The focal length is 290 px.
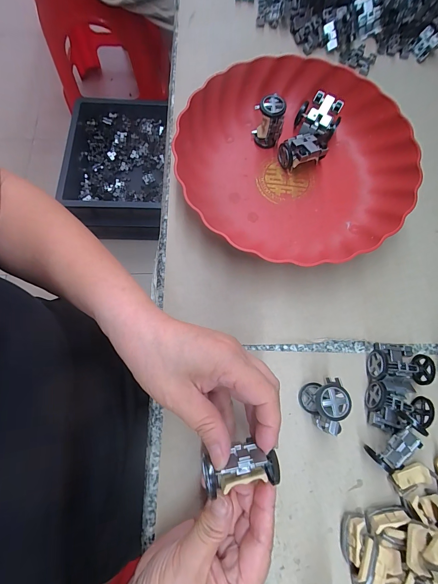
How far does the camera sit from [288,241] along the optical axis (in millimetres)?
319

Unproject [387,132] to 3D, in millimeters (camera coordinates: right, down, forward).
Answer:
(188, -178, 327)

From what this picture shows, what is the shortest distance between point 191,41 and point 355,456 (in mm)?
541

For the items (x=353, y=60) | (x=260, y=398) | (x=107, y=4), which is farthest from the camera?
(x=107, y=4)

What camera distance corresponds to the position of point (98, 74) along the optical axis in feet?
4.988

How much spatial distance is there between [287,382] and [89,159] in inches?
45.23

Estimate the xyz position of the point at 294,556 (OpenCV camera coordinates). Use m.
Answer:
(0.063, 0.219, 0.243)

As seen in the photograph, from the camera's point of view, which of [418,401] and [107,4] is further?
[107,4]

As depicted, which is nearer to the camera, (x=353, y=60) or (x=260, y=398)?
(x=260, y=398)

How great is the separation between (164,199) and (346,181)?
215 mm

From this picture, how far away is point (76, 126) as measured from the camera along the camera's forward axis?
43.13 inches

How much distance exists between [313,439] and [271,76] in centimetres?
39.7

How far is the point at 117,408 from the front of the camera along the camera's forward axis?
1.087 ft

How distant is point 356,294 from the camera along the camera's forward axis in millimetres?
309

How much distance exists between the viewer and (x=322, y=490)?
0.258 m

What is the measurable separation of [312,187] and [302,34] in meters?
0.236

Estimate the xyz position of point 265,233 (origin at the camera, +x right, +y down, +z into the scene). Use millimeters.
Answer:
(50, -64, 319)

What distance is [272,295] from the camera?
302mm

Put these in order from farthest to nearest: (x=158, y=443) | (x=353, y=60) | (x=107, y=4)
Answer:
(x=107, y=4)
(x=353, y=60)
(x=158, y=443)

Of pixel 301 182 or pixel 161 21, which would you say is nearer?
pixel 301 182

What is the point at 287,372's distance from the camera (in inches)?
11.14

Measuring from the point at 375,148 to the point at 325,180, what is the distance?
6.4cm

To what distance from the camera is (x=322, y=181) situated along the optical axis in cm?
34.9
